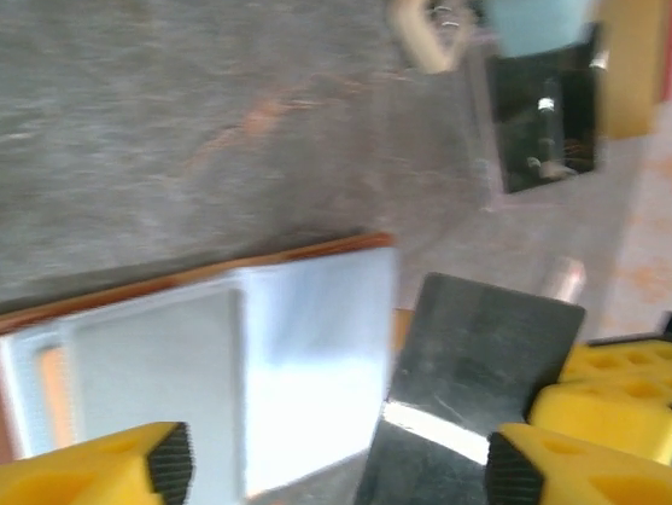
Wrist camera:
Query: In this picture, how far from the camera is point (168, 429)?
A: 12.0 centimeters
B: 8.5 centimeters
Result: B
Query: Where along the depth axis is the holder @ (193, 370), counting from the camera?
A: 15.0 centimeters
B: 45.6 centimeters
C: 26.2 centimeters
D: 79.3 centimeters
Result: A
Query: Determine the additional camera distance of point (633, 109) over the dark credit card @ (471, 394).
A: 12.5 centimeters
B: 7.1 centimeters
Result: A
